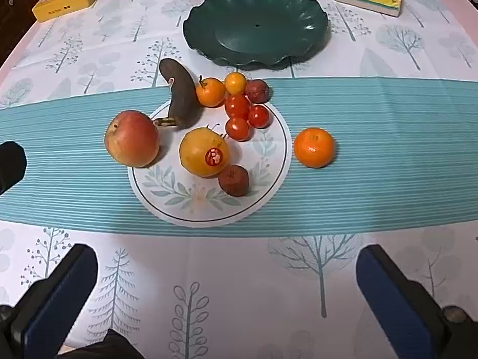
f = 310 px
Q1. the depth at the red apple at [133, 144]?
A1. 34.8 cm

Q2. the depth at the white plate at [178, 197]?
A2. 35.4 cm

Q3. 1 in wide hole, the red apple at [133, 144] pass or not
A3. No

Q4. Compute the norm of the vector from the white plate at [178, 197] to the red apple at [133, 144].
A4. 8.1 cm

